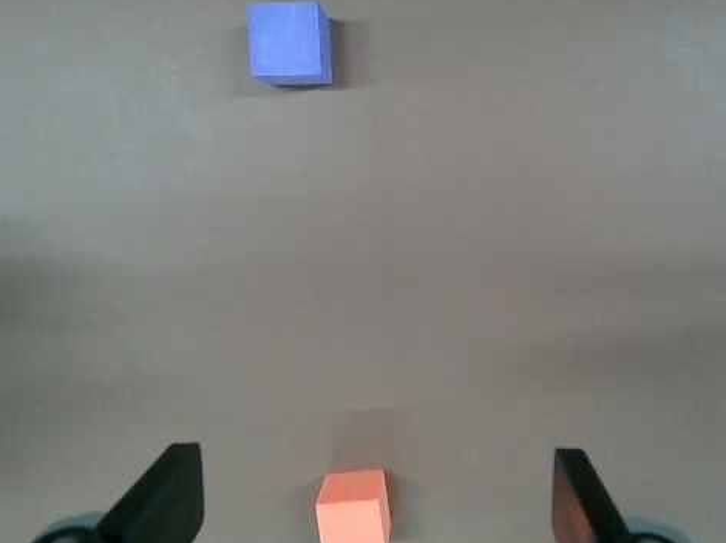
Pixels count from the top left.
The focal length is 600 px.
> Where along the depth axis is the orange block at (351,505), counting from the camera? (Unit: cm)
Approx. 56.3cm
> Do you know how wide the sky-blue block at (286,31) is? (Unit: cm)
Approx. 6.7cm
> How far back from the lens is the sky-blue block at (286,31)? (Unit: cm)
Approx. 49.7cm
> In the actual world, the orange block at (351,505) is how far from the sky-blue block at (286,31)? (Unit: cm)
Approx. 43.3cm
